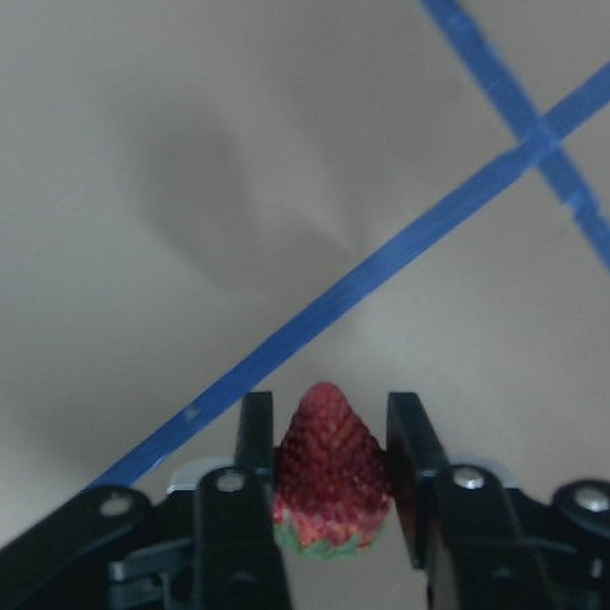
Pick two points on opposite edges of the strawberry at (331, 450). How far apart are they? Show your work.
Real size ≈ 4.1 cm
Edge pixels: (331, 383), (331, 558)
Apparent size = 558 - 383 = 175 px
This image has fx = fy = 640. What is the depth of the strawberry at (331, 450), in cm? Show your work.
Depth = focal length · real size / apparent size = 640 · 4.1 / 175 = 15.0 cm
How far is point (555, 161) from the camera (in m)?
0.195
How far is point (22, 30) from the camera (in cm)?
17.4
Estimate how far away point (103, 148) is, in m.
0.185
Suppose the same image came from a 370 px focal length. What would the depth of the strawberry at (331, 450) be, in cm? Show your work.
Depth = focal length · real size / apparent size = 370 · 4.1 / 175 = 8.7 cm
